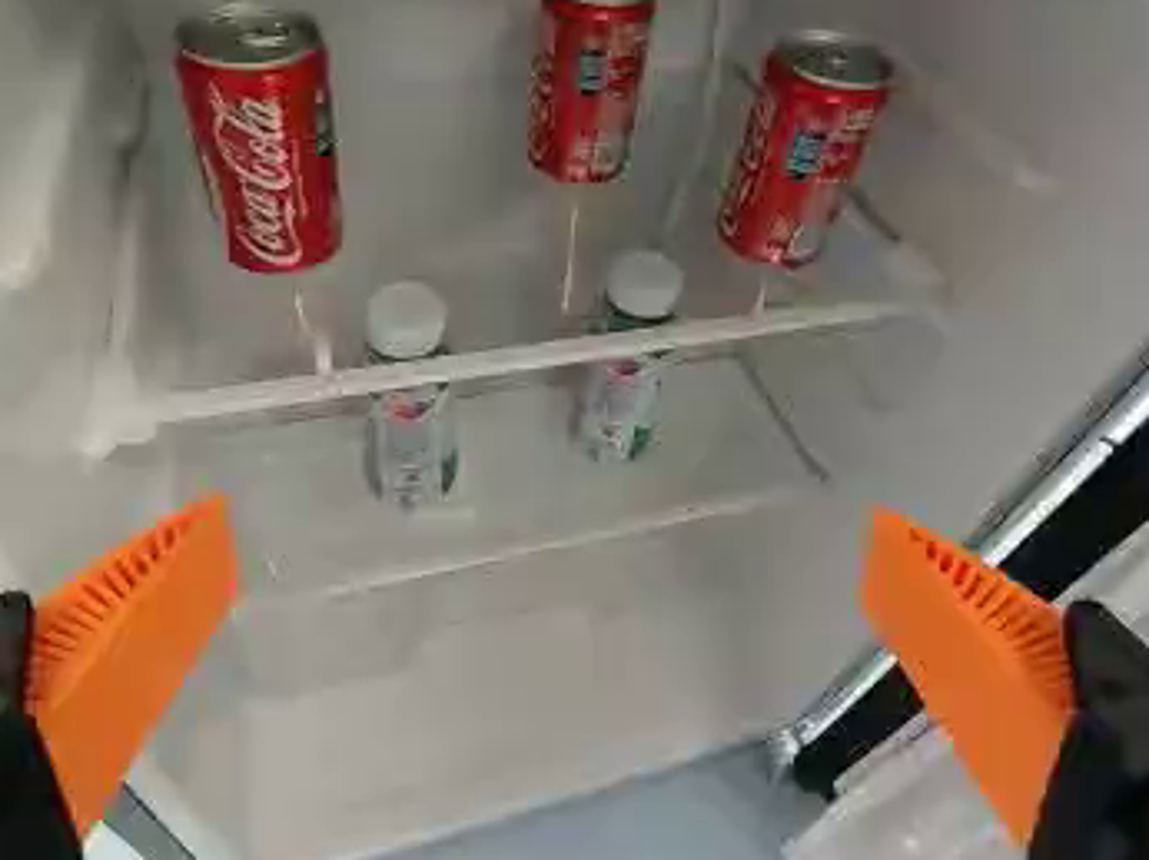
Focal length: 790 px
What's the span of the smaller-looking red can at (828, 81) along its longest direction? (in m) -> Looks like 0.108 meters.
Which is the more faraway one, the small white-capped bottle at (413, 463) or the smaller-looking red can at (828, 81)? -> It would be the small white-capped bottle.
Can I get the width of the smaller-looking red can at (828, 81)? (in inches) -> It measures about 2.1 inches.
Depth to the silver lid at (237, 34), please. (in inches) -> It's 12.0 inches away.
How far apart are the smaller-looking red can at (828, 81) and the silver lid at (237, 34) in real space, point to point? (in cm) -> My estimate is 24.1 centimeters.
